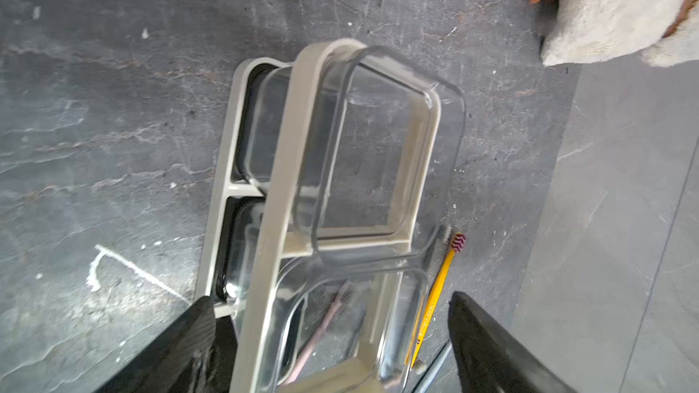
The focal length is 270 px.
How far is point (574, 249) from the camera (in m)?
0.593
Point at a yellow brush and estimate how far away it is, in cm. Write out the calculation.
Location: (455, 246)
Endpoints: (416, 343), (460, 233)
Size in the image = √((460 − 416)² + (343 − 233)²) = 118 px
True size ≈ 15.4 cm
Depth = focal length × true size ÷ size in the image = 270 × 15.4 ÷ 118 = 35.2 cm
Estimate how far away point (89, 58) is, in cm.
13.2
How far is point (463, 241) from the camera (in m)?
0.365
